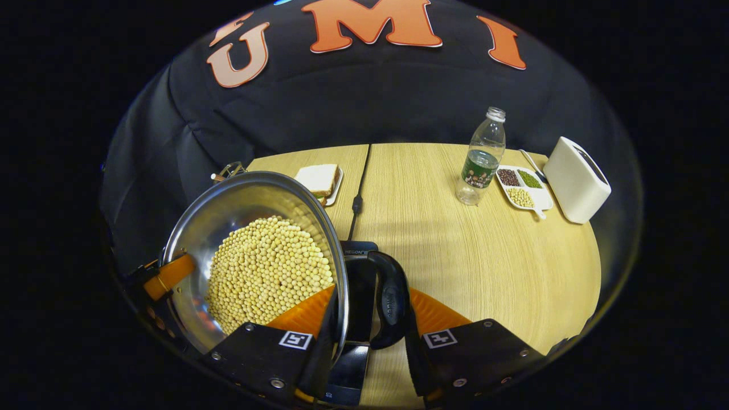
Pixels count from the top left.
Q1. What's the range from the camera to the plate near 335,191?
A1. 39.8 cm.

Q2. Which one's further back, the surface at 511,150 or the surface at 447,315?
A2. The surface at 511,150.

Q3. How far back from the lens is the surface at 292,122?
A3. 54.6 cm.

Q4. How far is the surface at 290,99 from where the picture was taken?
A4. 46.2 cm.

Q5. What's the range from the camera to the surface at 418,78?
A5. 37.8 cm.

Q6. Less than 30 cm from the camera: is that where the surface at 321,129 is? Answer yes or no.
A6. No.

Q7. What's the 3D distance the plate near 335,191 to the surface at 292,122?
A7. 39.2 cm.

